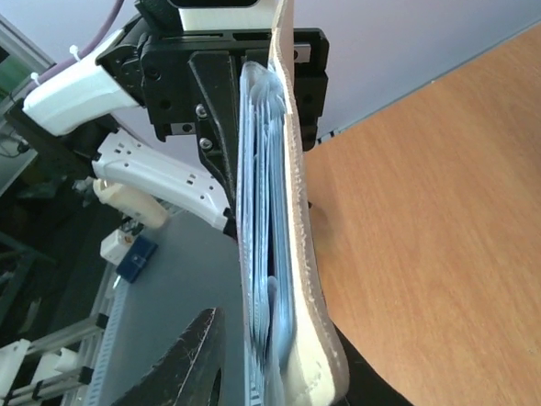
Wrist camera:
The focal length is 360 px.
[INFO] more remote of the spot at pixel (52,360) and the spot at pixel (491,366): The spot at pixel (52,360).
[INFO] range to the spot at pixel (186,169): 49.4 centimeters.
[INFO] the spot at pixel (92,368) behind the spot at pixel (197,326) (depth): 63.2 centimeters.
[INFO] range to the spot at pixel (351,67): 69.7 centimeters.
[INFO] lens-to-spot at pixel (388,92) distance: 73.6 centimeters.
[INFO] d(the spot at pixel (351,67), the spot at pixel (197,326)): 70.3 centimeters.
